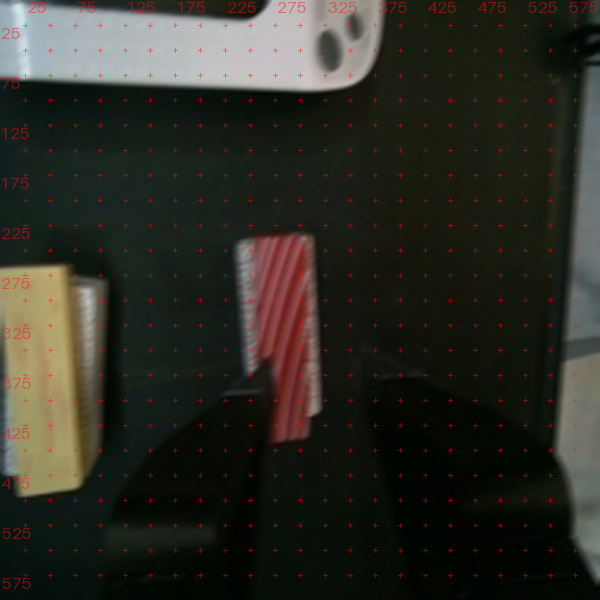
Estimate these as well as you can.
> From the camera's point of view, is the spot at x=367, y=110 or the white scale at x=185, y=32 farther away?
spot at x=367, y=110
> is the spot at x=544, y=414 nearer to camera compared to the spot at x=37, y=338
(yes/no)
no
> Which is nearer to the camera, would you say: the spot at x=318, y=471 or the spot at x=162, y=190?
spot at x=162, y=190
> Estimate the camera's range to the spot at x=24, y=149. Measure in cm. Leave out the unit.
19.4
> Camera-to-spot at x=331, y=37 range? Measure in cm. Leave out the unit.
20.4
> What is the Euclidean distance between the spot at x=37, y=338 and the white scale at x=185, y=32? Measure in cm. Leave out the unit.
12.0
